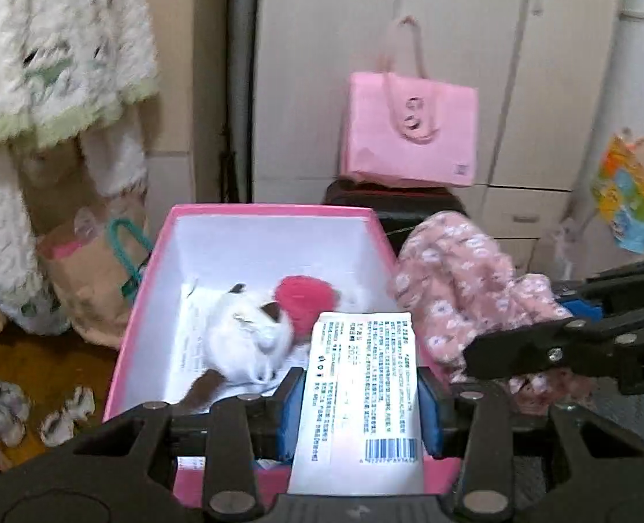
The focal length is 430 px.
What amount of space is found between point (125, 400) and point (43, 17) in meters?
0.732

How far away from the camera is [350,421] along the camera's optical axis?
127 millimetres

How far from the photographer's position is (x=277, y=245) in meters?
0.449

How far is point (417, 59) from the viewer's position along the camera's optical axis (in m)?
0.985

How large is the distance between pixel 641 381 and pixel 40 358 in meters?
1.463

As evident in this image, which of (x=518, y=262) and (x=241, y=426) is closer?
(x=241, y=426)

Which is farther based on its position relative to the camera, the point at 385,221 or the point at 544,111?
the point at 544,111

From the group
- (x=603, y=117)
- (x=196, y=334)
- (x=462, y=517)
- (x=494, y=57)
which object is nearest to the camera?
(x=462, y=517)

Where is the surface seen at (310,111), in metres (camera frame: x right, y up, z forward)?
(-0.032, 0.375, 1.035)

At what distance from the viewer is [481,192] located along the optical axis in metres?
1.225

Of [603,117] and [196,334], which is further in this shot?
[603,117]

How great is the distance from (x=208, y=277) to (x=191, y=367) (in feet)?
0.375

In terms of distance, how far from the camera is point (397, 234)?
99.6cm

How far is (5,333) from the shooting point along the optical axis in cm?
120.1

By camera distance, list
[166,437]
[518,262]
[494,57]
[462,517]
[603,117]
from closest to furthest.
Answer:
[462,517] → [166,437] → [494,57] → [603,117] → [518,262]

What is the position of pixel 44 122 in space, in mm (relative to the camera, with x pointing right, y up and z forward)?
(-522, 261, 656)

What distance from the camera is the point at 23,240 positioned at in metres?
0.714

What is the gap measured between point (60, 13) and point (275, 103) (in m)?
0.567

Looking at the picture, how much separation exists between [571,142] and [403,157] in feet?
2.034

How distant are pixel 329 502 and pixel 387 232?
0.954m

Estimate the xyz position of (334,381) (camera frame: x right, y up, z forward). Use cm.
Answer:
(0.4, -4.0, 14.1)

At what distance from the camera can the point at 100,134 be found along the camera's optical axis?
98.3 cm

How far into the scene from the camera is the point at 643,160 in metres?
0.830
